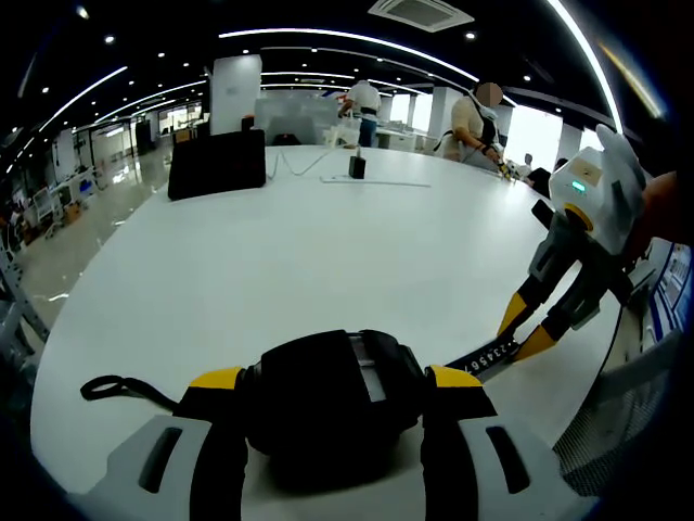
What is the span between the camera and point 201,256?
10.07 inches

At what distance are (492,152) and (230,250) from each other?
1562 mm

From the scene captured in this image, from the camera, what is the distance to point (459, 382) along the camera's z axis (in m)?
0.08

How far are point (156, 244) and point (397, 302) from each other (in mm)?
348

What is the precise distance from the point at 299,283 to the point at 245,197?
0.28 meters

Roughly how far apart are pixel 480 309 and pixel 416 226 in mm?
189

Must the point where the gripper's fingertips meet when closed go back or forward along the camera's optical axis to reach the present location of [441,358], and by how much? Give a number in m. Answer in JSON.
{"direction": "forward", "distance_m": 0.057}

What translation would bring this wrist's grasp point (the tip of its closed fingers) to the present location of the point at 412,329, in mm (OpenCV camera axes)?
(61, 1, 83)

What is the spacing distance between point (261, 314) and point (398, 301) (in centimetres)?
13.4

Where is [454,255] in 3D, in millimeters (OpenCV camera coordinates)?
(165, -13, 307)

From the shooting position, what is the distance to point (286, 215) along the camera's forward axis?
0.36 meters

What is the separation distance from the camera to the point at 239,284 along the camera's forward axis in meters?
0.22

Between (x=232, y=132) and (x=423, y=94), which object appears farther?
(x=423, y=94)

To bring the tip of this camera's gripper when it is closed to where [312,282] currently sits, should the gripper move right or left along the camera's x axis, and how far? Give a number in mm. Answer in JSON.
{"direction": "left", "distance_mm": 34}

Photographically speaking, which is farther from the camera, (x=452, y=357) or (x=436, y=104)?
(x=436, y=104)

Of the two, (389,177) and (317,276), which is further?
(389,177)

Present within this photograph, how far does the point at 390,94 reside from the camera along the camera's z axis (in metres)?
5.10

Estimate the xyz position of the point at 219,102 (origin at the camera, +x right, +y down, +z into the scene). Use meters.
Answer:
(-2.652, -3.513, 3.552)

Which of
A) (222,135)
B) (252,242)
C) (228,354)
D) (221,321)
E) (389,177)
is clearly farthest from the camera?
(389,177)

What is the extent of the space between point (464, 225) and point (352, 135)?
74.9 centimetres

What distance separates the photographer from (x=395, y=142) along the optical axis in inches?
133.89

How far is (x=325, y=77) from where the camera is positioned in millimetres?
4803

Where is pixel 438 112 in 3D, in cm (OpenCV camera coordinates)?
(258.2, -405.2, 475.9)

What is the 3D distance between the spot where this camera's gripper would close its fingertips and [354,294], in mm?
118

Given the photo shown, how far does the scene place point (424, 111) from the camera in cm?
503.8

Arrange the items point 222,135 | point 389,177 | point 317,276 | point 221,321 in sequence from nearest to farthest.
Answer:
point 221,321, point 317,276, point 222,135, point 389,177

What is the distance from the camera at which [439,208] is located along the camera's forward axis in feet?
1.49
